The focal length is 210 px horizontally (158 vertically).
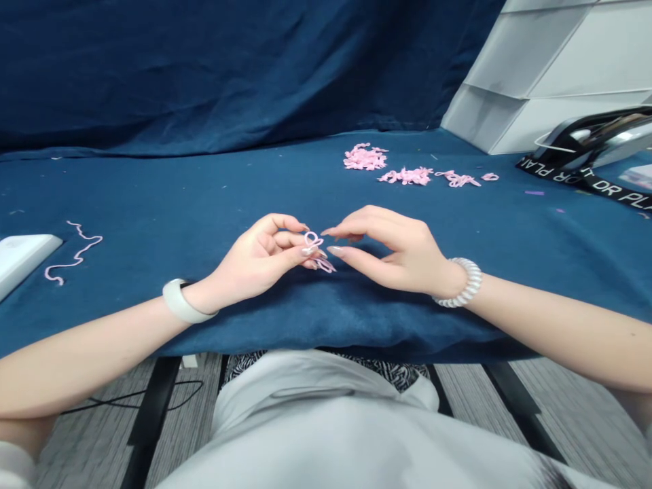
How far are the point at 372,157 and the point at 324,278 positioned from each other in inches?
15.95

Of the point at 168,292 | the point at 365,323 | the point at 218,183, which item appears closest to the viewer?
the point at 168,292

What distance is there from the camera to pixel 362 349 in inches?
13.02

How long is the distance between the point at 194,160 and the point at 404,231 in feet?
1.996

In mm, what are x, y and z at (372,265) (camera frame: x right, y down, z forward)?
(37, 23, 179)

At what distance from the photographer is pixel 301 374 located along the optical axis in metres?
0.298

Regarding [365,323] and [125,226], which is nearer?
[365,323]

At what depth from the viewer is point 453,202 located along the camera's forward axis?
392 mm

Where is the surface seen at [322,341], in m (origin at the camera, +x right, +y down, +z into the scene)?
(-0.004, 0.130, 0.215)

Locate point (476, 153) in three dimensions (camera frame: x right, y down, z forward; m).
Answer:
(0.346, -0.282, 0.532)

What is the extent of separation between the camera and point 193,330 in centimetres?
21.4

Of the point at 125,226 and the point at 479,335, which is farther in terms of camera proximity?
the point at 125,226

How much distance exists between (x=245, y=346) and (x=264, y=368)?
6.72 inches

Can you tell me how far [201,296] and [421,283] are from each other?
18.6 cm

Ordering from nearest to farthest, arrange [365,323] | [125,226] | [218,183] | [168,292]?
[168,292] → [365,323] → [125,226] → [218,183]

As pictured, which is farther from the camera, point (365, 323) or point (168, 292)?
point (365, 323)

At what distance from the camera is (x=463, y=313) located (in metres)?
0.240

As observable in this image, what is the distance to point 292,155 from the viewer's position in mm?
533

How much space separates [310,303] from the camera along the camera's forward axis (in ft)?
0.783

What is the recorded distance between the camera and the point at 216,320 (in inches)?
8.78

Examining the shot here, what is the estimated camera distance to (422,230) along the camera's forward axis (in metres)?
0.173

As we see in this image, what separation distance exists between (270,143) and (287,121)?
0.099 m

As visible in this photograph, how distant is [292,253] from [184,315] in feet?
0.386
